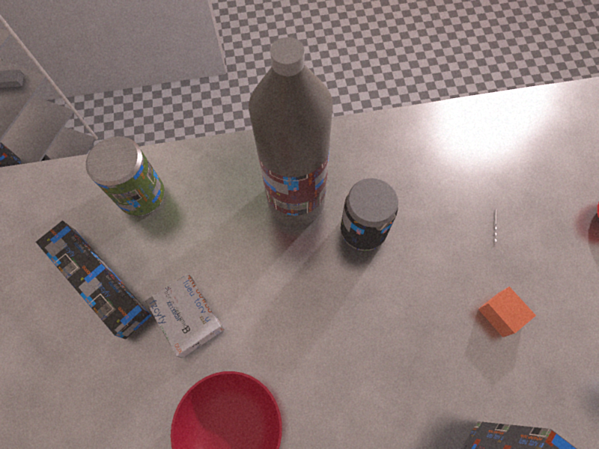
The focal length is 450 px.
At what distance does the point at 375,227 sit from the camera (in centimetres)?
57.3

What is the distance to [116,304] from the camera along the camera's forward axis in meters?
0.593

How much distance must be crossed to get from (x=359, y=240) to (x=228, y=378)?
24.6 cm

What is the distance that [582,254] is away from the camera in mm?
648

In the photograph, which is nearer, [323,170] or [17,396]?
[323,170]

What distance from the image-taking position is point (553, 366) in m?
0.593

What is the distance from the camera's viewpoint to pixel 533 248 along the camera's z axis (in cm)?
65.2

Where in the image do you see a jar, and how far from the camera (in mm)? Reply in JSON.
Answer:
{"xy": [368, 213], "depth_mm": 563}

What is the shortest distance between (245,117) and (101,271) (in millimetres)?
1344

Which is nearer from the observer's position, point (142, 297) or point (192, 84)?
point (142, 297)

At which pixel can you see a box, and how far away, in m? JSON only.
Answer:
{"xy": [184, 316], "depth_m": 0.598}

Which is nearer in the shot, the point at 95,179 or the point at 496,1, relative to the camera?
the point at 95,179

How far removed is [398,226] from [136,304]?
0.381 m

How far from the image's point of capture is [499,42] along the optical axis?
1.977 metres

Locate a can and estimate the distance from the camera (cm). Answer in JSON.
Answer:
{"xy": [125, 175], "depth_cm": 58.4}

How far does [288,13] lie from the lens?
206.0cm

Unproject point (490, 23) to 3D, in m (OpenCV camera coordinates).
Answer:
(0.847, -0.894, 2.016)

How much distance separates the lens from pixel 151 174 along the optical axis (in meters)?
0.634

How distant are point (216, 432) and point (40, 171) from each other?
482 millimetres

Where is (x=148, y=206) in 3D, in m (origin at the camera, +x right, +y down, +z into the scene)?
(-0.221, -0.027, 0.663)
